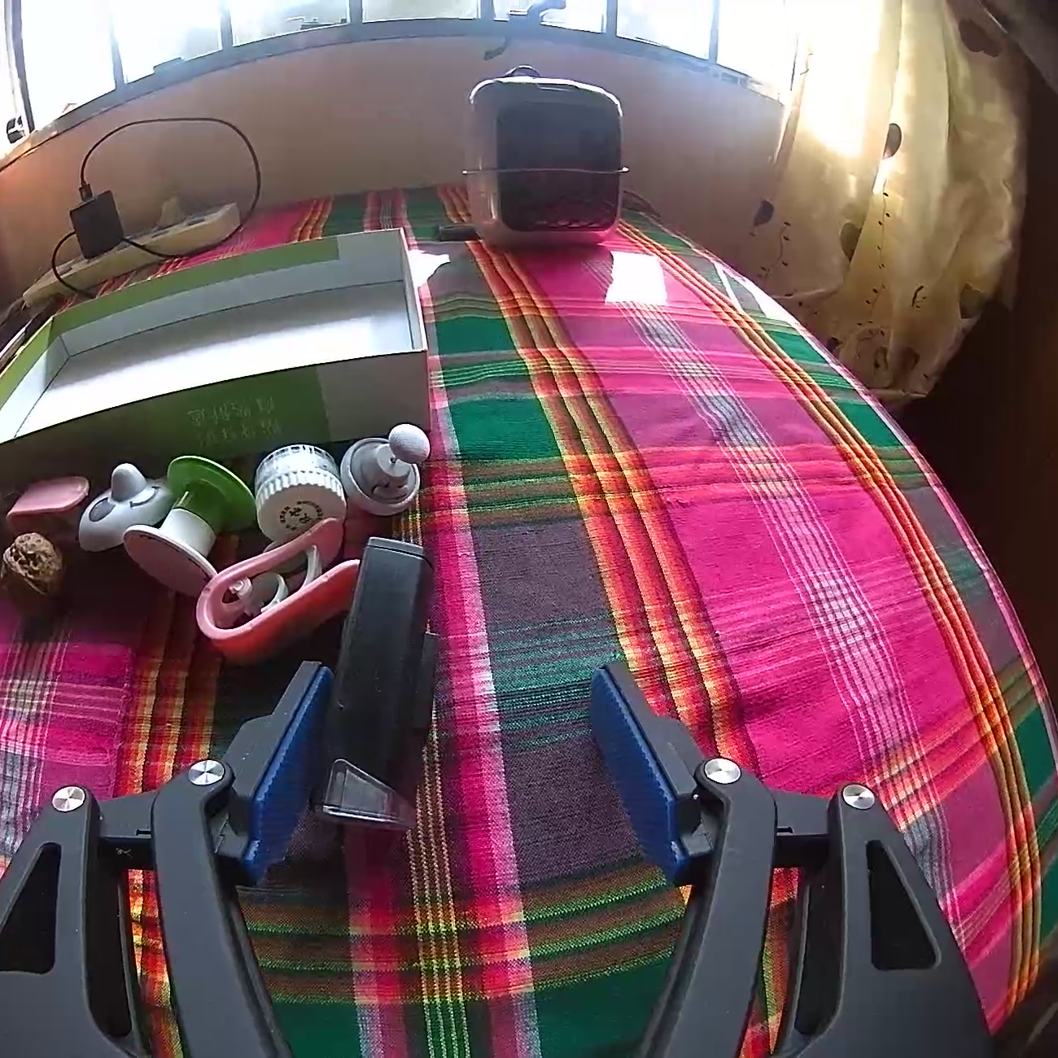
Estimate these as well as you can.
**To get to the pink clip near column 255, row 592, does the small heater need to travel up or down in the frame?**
Down.

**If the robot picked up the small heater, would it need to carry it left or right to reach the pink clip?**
Left.

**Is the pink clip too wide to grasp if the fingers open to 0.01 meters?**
Yes.

